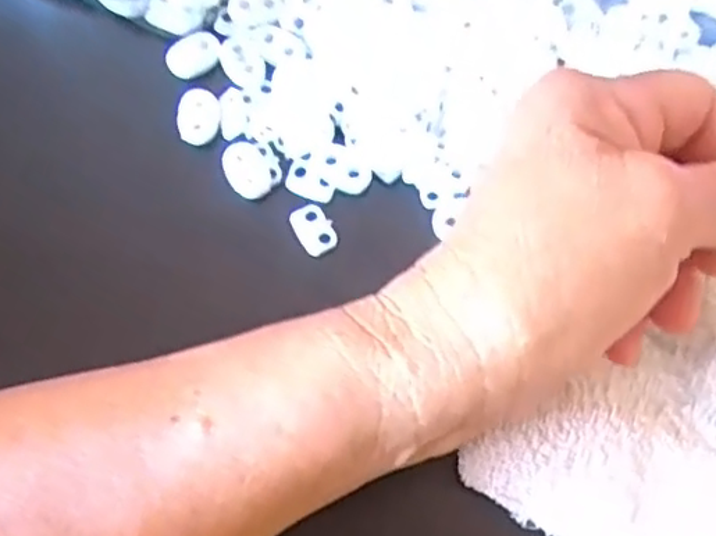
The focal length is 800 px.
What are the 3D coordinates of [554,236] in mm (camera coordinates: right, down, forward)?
(48, -7, 202)

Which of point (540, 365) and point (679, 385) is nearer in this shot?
point (540, 365)

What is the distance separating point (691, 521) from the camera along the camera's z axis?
0.827 ft

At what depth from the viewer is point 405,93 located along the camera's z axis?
317 millimetres

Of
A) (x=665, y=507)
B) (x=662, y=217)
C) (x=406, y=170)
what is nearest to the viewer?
(x=662, y=217)

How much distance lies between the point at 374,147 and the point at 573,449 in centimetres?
13.2

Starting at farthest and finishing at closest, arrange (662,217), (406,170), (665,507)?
(406,170) → (665,507) → (662,217)

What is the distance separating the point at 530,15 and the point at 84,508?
249mm

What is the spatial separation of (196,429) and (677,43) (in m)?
0.247

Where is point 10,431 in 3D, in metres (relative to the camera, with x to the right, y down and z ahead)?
(-0.095, 0.044, 0.209)

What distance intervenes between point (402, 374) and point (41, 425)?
9.9 cm

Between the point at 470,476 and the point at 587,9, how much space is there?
0.192 meters

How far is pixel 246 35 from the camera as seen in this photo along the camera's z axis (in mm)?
328

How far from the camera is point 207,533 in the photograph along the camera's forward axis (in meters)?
0.208

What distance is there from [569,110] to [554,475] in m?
0.114

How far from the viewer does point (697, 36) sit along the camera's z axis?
13.00 inches

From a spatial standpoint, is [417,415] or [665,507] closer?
[417,415]

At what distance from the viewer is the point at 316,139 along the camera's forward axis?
12.30 inches

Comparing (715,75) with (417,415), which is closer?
(417,415)

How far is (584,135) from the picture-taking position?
21.1 cm

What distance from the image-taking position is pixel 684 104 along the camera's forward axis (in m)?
0.235

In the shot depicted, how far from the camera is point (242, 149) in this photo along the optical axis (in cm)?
30.8

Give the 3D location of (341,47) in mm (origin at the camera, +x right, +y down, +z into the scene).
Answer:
(-7, -88, 326)
